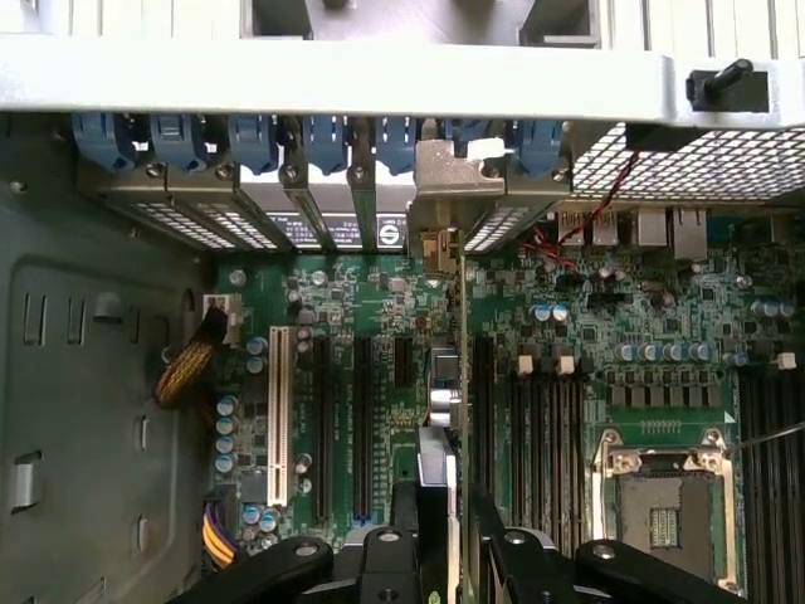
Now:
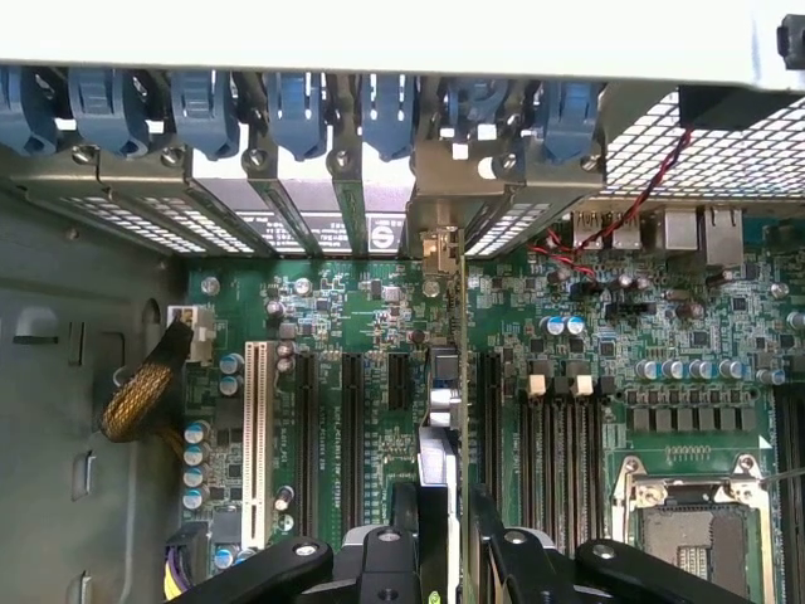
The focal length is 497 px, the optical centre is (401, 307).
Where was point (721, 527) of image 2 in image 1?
[689, 492]
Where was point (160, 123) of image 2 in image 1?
[214, 145]
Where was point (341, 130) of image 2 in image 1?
[358, 148]
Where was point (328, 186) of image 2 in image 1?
[346, 192]
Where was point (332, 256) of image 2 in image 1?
[345, 251]
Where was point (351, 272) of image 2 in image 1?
[362, 265]
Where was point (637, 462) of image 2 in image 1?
[615, 434]
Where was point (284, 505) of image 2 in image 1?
[304, 469]
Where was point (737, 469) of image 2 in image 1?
[704, 441]
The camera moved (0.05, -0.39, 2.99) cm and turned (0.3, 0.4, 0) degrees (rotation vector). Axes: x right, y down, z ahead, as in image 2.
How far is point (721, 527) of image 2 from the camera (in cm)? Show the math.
Same point in image 1: (689, 492)
Lens distortion: small
Corrected for the turn = (689, 492) rotated by (-0.3, -0.4, 0) degrees = (685, 494)
Disparity in x = 685 - 721 = -36 px
Pixels from centre = 685 - 401 = 284 px
Depth = (focal length * move right - pixels from centre * move ahead) / disparity = (497 * 0.05 - 284 * 2.99) / (-36) = (24.85 - 849.16) / (-36) = -824.31 / (-36) = 22.9 cm
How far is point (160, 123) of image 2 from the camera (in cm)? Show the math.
Same point in image 1: (214, 145)
Lens distortion: small
Corrected for the turn = (214, 145) rotated by (-0.3, -0.4, 0) degrees = (210, 147)
Disparity in x = 210 - 160 = 50 px
Pixels from centre = 210 - 401 = -191 px
Depth = (focal length * move right - pixels from centre * move ahead) / disparity = (497 * 0.05 - (-191) * 2.99) / 50 = (24.85 - (-571.09)) / 50 = 595.94 / 50 = 11.9 cm
